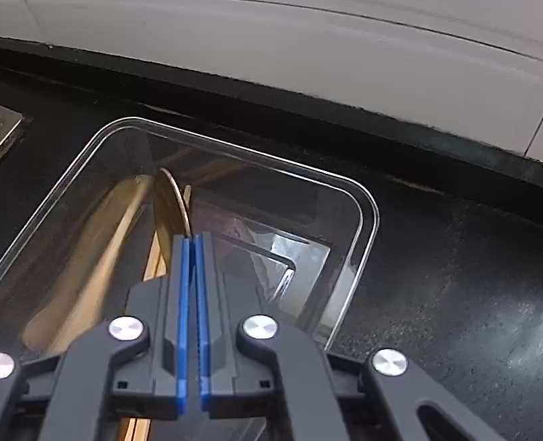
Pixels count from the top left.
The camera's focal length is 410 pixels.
Q1. whats closer to the camera the spot at pixel <380, 283> or the spot at pixel <284, 149>
A1. The spot at pixel <380, 283>

Q2. How far from the camera would you say the spot at pixel <325, 227> is? Use centimetres.
A2. 26.4 centimetres

Q3. What's the range from the camera to the spot at pixel <443, 366>? Use centimetres.
A3. 22.2 centimetres

Q4. Depth check: which is nearer the camera, the spot at pixel <486, 238> or the spot at pixel <137, 293>?
A4. The spot at pixel <137, 293>

Q5. How much distance separates the camera from the spot at pixel <387, 228>? Use centimetres.
A5. 26.8 centimetres

Q6. Any idea how far the spot at pixel <137, 293> is from the spot at pixel <387, 228>? Use centimetres.
A6. 20.4 centimetres

Q7. I'd like to know the distance between the spot at pixel <486, 238> and the spot at pixel <325, 227>. Use centimetres.
A7. 11.4 centimetres

